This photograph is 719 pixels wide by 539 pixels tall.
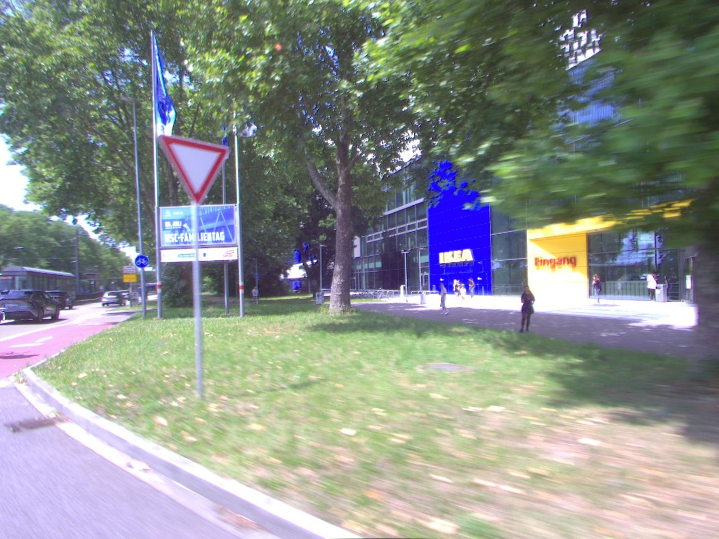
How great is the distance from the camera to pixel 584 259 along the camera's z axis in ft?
97.5

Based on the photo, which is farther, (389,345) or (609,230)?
(389,345)

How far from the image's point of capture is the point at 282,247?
4120cm

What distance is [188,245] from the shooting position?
1781 cm

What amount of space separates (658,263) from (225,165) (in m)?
27.1

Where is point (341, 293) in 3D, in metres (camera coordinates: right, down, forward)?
(-0.72, 0.99, 18.34)

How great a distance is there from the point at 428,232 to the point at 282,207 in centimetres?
1730

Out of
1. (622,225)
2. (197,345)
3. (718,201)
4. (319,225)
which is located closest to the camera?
(622,225)

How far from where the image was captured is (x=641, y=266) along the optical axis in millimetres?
56950

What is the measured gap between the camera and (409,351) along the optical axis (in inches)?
311

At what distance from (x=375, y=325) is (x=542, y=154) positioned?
29.7ft

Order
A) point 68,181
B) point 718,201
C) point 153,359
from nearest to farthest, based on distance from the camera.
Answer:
point 718,201, point 153,359, point 68,181

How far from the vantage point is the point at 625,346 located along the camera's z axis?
11849 millimetres

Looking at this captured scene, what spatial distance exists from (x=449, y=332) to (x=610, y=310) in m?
13.7

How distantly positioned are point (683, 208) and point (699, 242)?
1.54ft

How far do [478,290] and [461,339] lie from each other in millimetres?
31011

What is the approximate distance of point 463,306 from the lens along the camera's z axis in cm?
2825

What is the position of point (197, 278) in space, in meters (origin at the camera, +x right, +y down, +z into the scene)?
(-10.35, 0.54, 28.89)

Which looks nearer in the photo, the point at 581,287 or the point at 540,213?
the point at 540,213

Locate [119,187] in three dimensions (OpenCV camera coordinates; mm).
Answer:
(-20216, -6606, 38598)

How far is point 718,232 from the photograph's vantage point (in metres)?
4.31

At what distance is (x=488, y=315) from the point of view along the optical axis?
2176 centimetres

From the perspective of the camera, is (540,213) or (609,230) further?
(540,213)
